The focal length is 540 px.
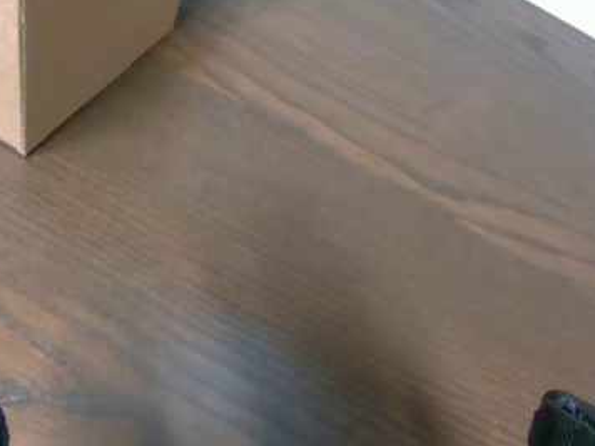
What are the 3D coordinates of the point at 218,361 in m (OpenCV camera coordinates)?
(-0.032, 0.056, 0.217)

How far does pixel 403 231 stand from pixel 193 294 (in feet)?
0.414

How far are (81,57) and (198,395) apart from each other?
15.4 centimetres

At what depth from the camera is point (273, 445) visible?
0.676 ft

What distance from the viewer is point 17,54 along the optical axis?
0.193 metres

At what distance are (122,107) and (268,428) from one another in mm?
173

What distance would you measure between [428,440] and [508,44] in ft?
1.203

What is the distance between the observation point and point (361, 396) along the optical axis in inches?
9.15

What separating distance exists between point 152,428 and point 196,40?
228 mm

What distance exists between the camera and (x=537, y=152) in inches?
15.53

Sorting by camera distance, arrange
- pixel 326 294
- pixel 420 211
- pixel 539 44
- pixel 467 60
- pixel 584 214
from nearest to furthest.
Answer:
pixel 326 294, pixel 420 211, pixel 584 214, pixel 467 60, pixel 539 44

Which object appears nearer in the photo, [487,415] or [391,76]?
[487,415]

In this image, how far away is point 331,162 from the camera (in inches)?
12.14

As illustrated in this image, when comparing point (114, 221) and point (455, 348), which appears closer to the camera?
point (114, 221)

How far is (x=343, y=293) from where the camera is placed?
260 millimetres

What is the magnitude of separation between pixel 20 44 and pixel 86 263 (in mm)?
87

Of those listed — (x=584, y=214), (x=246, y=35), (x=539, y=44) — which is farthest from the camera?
(x=539, y=44)

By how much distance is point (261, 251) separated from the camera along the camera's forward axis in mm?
256

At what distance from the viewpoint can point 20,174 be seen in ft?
0.756

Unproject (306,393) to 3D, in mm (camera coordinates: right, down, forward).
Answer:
(3, 71, 224)

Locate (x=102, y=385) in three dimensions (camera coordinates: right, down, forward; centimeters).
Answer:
(-7.2, 6.0, 19.4)

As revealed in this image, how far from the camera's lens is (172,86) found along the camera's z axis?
0.296 m

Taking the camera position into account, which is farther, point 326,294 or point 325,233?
point 325,233
